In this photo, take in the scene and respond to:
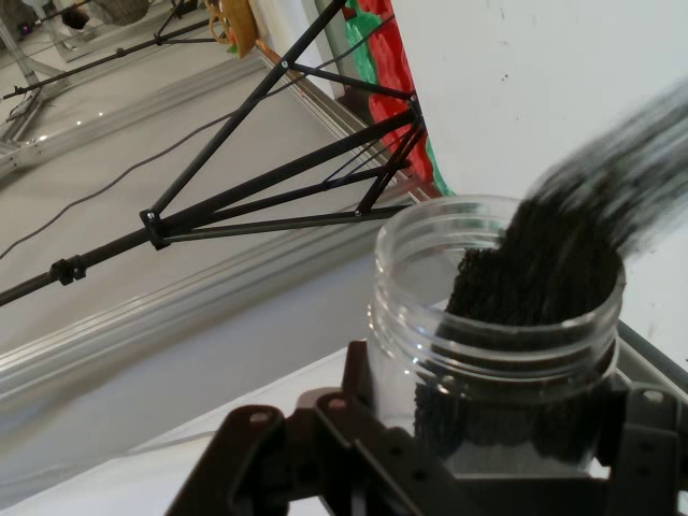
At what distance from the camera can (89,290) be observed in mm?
1480

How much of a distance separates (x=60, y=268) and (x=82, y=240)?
1.073 metres

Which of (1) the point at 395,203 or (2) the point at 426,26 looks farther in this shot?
(1) the point at 395,203

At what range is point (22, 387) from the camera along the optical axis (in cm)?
111.6

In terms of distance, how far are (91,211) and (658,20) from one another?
2007mm

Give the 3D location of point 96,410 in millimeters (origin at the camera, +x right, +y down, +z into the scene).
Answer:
(-410, 251, 1088)

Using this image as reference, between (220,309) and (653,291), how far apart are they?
33.49 inches

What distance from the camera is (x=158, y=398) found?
3.474 feet

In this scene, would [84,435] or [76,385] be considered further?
[76,385]

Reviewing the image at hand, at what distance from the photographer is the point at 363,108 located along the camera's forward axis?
5.449 ft

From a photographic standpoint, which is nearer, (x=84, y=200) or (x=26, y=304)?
(x=26, y=304)

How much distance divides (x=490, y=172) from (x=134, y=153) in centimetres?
209.3

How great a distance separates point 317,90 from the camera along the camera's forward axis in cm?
203.5

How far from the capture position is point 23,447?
106.2 centimetres

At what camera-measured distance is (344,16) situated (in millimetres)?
1289

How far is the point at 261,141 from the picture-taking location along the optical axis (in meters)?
1.972

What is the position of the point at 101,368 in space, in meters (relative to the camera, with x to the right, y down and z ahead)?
(-0.429, 0.194, 1.161)
